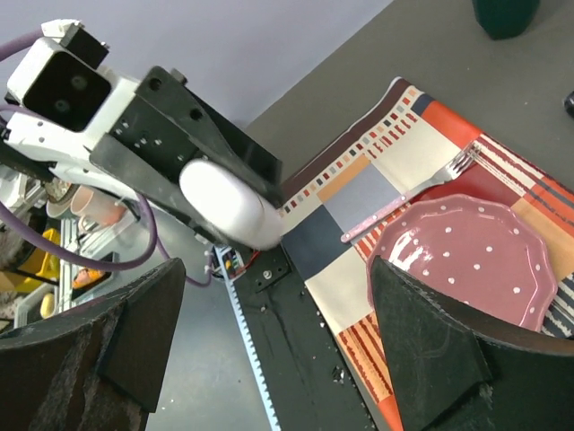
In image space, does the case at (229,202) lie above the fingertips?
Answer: Yes.
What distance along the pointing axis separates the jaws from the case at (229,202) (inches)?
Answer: I'd say 1.0 in.
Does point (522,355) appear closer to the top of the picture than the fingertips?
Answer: No.
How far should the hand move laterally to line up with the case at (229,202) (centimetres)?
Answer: For the case at (229,202): 2.2 cm left.
